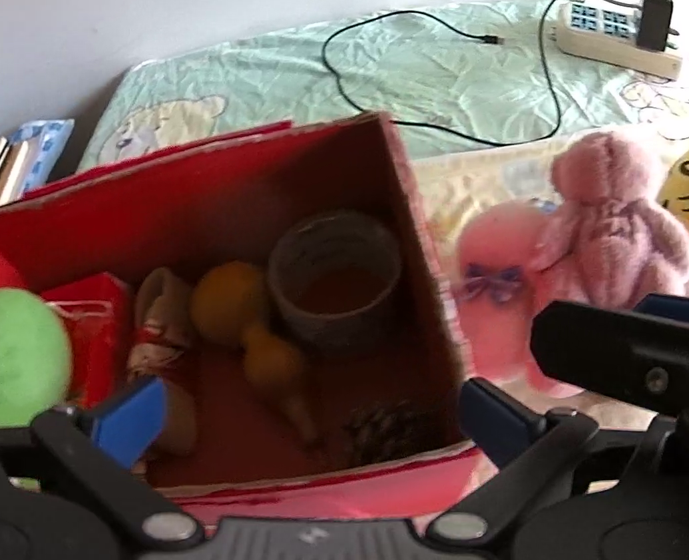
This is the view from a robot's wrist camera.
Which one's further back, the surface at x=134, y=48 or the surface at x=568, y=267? surface at x=134, y=48
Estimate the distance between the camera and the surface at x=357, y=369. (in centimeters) 30.3
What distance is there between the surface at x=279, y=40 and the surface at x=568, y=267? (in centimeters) 49.8
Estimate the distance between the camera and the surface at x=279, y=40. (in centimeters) 58.5
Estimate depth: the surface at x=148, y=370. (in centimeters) 28.2
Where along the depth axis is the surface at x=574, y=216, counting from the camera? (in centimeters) 25.0
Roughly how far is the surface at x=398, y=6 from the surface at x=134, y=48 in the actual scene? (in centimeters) 37.4
